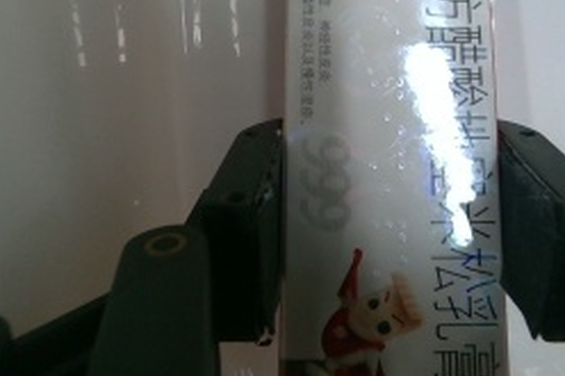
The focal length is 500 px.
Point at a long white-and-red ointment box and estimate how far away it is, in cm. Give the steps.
Pixel: (390, 119)
Opposite edges: (285, 130), (493, 129)
Size in pixels = √((493 − 285)² + (130 − 129)²) = 208 px
True size ≈ 3.7 cm
Distance from the camera = focal length × true size ÷ size in pixels = 500 × 3.7 ÷ 208 = 8.9 cm
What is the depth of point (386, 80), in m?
0.091
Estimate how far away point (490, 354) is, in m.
0.082
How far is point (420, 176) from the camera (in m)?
0.088
